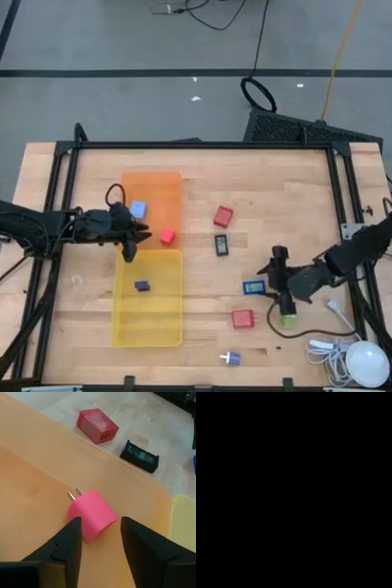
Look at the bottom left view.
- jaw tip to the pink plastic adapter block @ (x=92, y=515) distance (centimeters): 5.9
